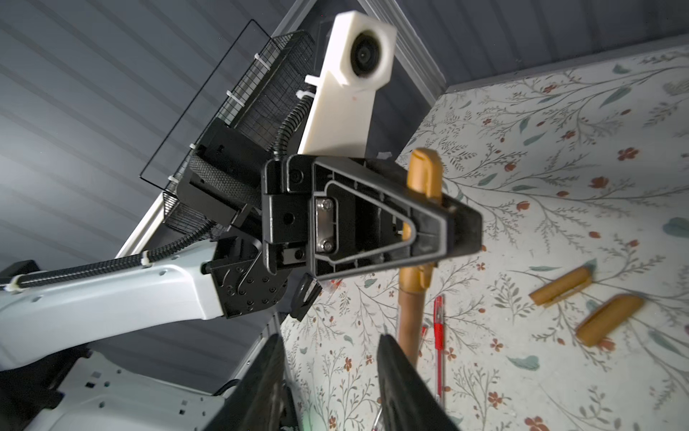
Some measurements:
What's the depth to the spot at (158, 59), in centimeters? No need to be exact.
46 cm
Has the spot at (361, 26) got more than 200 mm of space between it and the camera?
No
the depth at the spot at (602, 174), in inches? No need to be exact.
11 in
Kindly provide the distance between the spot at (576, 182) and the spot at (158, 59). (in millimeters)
700 mm
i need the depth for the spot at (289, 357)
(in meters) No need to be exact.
0.08 m
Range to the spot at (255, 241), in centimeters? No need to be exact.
21 cm
